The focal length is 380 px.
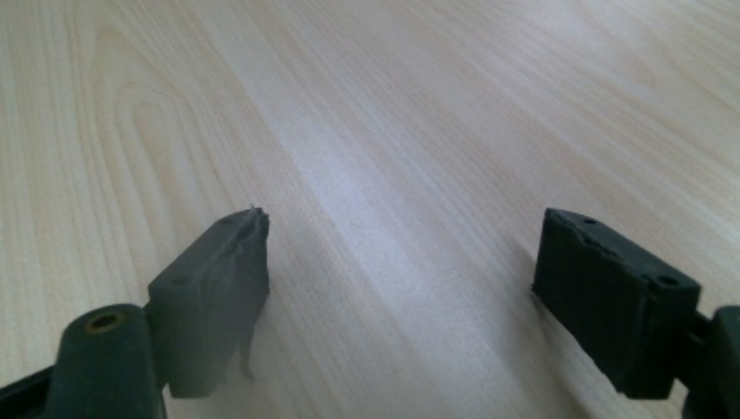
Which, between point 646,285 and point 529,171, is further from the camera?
point 529,171

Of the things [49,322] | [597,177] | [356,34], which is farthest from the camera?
[356,34]

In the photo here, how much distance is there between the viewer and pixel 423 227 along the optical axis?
0.114 meters

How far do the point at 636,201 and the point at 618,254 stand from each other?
65mm

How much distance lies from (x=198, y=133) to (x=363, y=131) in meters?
0.058

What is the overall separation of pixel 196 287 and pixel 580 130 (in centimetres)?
13.1

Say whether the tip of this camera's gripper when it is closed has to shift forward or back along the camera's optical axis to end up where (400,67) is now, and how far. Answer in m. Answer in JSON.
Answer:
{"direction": "forward", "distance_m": 0.036}

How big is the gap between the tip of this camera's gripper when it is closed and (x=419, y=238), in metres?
0.006

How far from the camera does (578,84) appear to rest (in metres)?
0.143

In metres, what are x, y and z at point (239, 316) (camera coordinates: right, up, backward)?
(-0.026, -0.022, -0.077)

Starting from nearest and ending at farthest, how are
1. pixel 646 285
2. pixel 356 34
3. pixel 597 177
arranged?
pixel 646 285, pixel 597 177, pixel 356 34

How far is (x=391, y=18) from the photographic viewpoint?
164mm

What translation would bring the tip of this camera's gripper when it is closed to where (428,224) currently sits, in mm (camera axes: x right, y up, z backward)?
(9, 2, -3)

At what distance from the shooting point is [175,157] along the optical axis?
0.128 m

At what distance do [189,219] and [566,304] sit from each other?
4.14 inches

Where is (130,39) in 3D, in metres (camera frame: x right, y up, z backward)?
(-0.101, 0.072, -0.159)

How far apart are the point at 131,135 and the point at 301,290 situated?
0.281 feet

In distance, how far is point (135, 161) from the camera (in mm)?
128

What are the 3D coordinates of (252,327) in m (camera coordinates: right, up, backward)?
(-0.031, -0.031, -0.100)

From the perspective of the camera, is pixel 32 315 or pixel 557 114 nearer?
pixel 32 315

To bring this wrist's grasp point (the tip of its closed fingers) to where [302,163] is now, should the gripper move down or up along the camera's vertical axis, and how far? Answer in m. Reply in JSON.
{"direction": "up", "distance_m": 0.022}

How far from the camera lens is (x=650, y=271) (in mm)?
62

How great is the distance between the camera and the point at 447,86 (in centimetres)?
14.3

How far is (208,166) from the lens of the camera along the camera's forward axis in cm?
12.6

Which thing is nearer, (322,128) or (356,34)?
(322,128)

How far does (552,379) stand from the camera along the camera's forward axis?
0.307 feet
